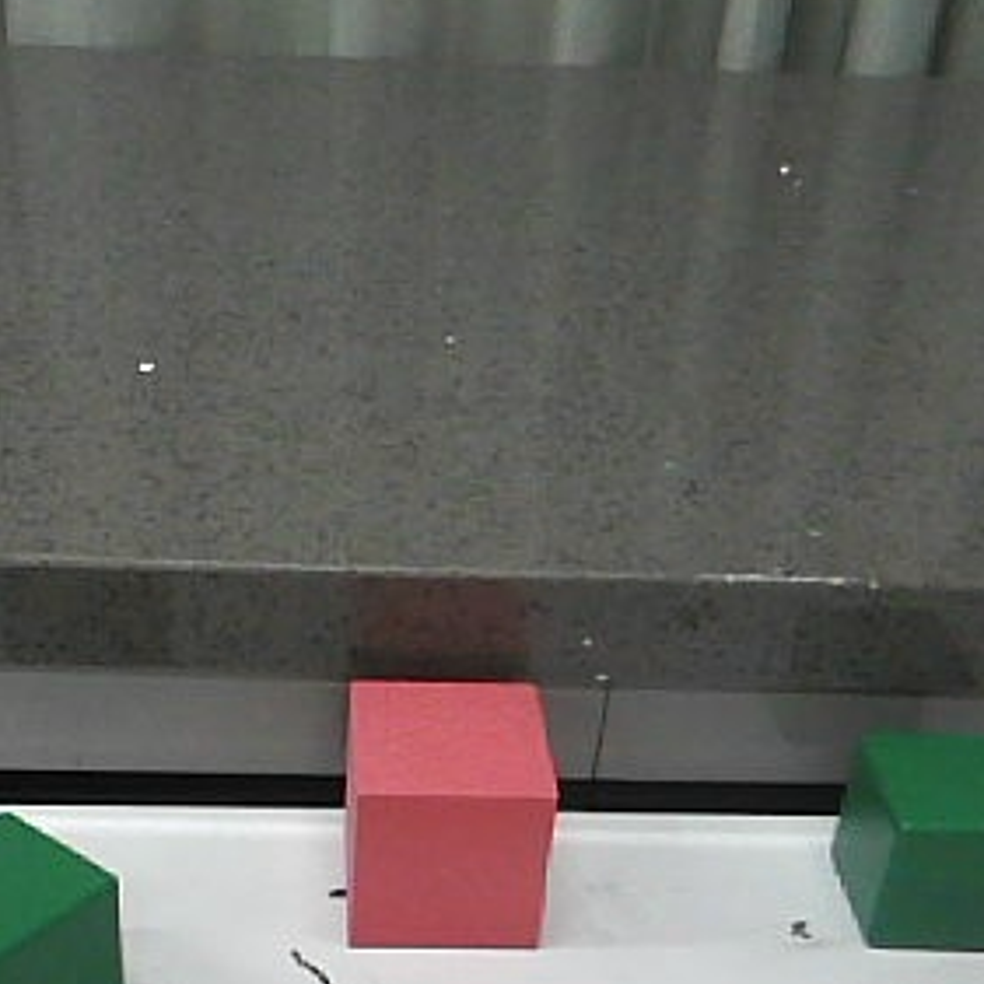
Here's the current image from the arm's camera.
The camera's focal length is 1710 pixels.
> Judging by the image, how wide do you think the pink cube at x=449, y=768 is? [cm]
6.0
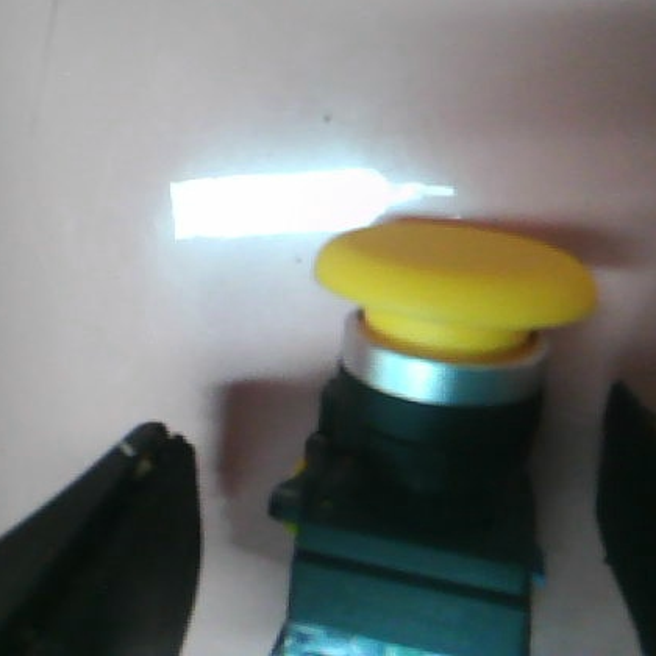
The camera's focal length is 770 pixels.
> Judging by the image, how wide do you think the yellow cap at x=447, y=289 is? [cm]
3.5
